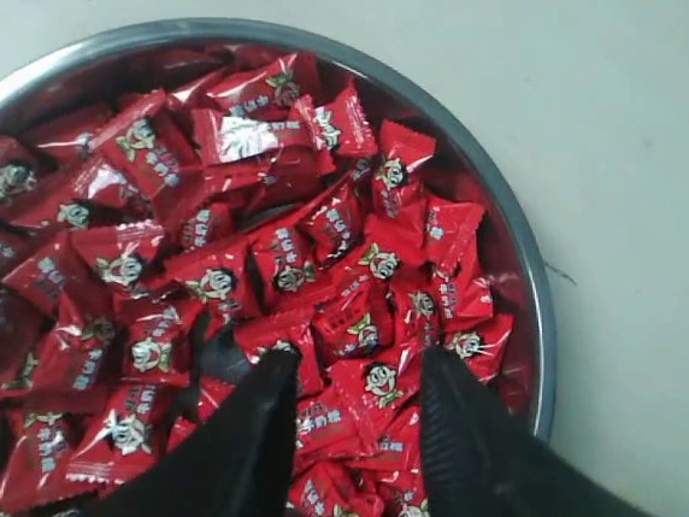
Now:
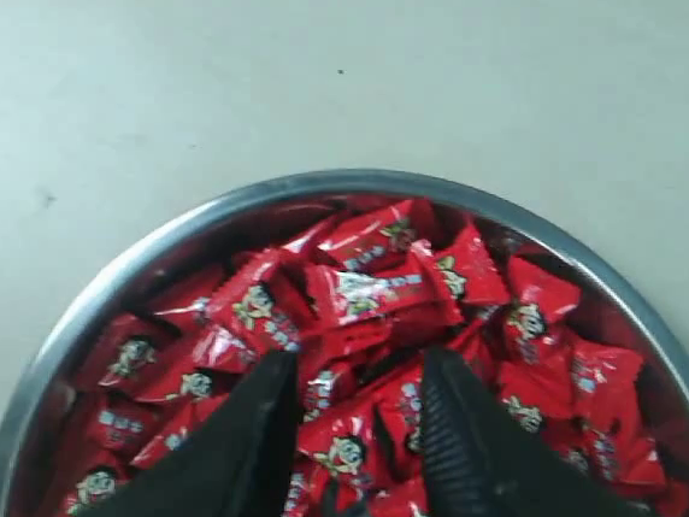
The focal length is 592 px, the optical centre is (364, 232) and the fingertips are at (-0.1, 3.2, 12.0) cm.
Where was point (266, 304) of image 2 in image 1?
[149, 137]
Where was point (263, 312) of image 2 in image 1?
[145, 144]
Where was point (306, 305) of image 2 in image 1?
[190, 147]
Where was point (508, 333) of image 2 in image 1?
[376, 188]
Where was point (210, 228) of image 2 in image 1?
[98, 60]
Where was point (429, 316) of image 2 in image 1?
[304, 161]
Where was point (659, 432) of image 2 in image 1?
[492, 273]
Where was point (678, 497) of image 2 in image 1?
[502, 327]
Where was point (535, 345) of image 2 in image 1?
[396, 194]
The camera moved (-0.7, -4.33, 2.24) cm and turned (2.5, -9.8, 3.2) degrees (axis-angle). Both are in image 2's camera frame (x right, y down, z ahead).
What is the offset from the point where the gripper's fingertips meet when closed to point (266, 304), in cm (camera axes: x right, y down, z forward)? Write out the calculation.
In image 1: (149, 137)
Lens distortion: small
Corrected for the turn = (149, 137) rotated by (-2.5, 9.8, -3.2) degrees = (255, 176)
Disparity in y = 176 − 304 = -128 px
Pixels from centre = 176 − 232 = -56 px
Depth = (focal length × move down − pixels from centre × move ahead) ÷ disparity = (592 × (-4.33) − (-56) × 2.24) ÷ (-128) = (-2563.36 − (-125.44)) ÷ (-128) = -2437.92 ÷ (-128) = 19.0 cm
Right of the camera = (x − centre x) × depth ÷ focal length = (266 − 364) × 19.0 ÷ 592 = -3.1 cm
Down from the camera = (y − centre y) × depth ÷ focal length = (304 − 232) × 19.0 ÷ 592 = 2.3 cm
Offset = (right, down, depth) − fingertips = (-3.1, 2.3, 19.0) − (-0.1, 3.2, 12.0) = (-3.0, -0.9, 7.0) cm
Between the fingers? no
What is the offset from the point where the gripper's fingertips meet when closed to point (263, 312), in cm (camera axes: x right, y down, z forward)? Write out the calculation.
In image 1: (145, 144)
Lens distortion: small
Corrected for the turn = (145, 144) rotated by (-2.5, 9.8, -3.2) degrees = (251, 183)
Disparity in y = 183 − 312 = -129 px
Pixels from centre = 183 − 232 = -49 px
Depth = (focal length × move down − pixels from centre × move ahead) ÷ disparity = (592 × (-4.33) − (-49) × 2.24) ÷ (-129) = (-2563.36 − (-109.76)) ÷ (-129) = -2453.6 ÷ (-129) = 19.0 cm
Right of the camera = (x − centre x) × depth ÷ focal length = (263 − 364) × 19.0 ÷ 592 = -3.2 cm
Down from the camera = (y − centre y) × depth ÷ focal length = (312 − 232) × 19.0 ÷ 592 = 2.6 cm
Offset = (right, down, depth) − fingertips = (-3.2, 2.6, 19.0) − (-0.1, 3.2, 12.0) = (-3.1, -0.6, 7.0) cm
Between the fingers? no
